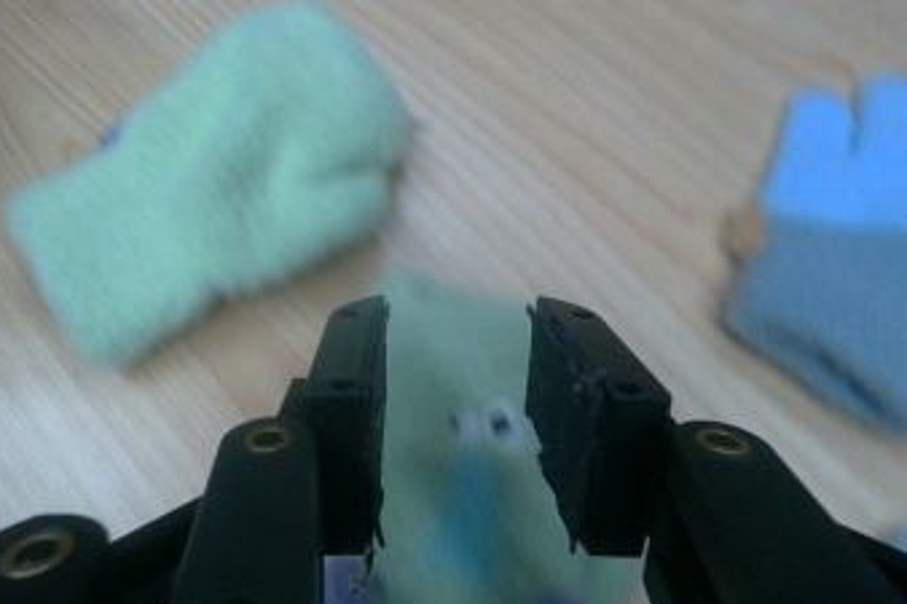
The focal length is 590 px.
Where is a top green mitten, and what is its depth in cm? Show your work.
Position in the image: (237, 181)
Edges: (46, 296), (381, 73)
Size in the image = √((381 - 46)² + (296 - 73)²) = 402 px
True size ≈ 10.5 cm
Distance = focal length · true size / size in the image = 590 · 10.5 / 402 = 15.4 cm
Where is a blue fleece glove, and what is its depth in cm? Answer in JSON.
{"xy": [851, 296], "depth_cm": 15.7}
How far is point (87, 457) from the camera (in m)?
0.15
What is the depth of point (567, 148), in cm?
18.8
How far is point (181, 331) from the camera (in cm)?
15.9
